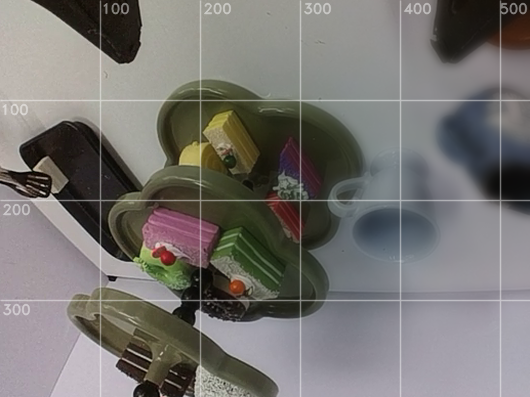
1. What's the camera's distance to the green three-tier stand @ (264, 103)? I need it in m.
0.351 m.
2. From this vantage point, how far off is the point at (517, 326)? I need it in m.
0.419 m.
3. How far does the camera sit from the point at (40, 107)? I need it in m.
0.475 m.
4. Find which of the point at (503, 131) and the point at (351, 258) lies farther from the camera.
The point at (351, 258).
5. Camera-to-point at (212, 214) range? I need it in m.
0.305 m.
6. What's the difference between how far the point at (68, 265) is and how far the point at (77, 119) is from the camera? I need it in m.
0.397 m.
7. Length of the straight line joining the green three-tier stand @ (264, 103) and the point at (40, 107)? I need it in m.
0.387 m.
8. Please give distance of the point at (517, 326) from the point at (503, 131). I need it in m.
0.375 m.
